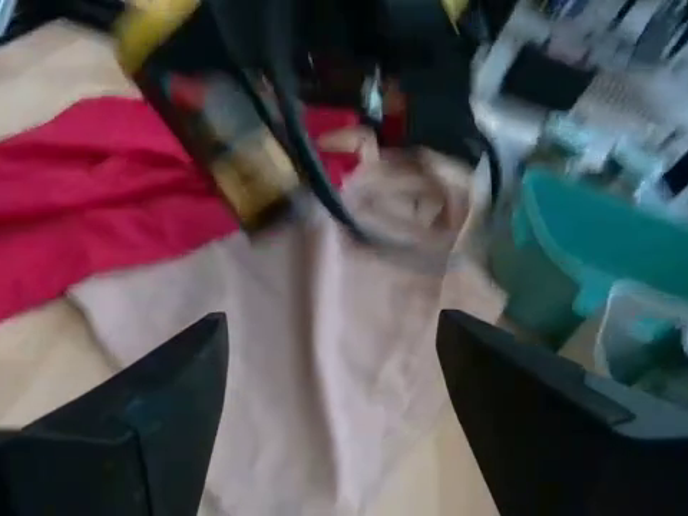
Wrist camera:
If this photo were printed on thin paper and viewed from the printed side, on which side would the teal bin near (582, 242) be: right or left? right
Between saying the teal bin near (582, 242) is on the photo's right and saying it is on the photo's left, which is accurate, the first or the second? the first
